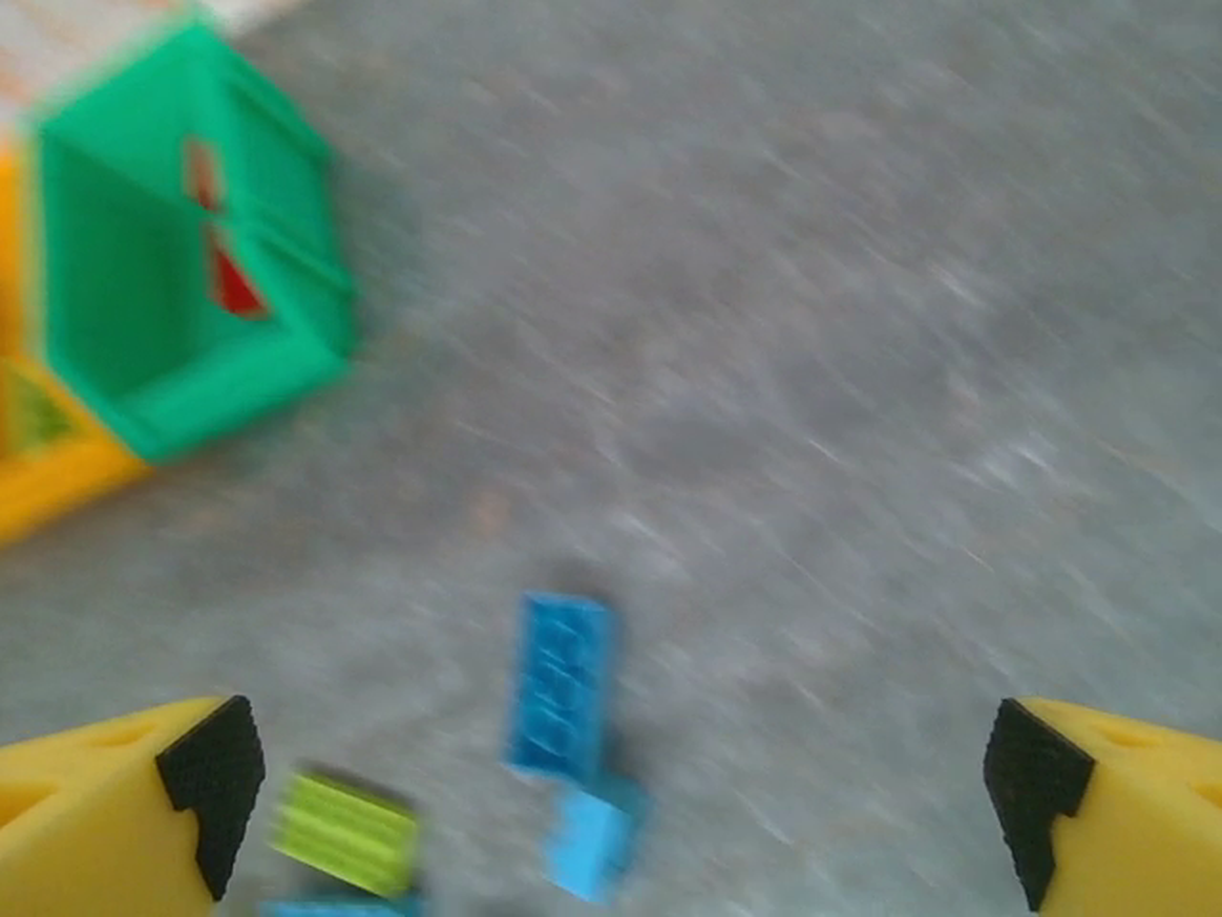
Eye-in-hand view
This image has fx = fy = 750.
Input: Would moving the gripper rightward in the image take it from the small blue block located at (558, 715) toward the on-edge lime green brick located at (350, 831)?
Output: no
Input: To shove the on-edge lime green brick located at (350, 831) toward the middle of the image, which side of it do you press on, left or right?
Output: left
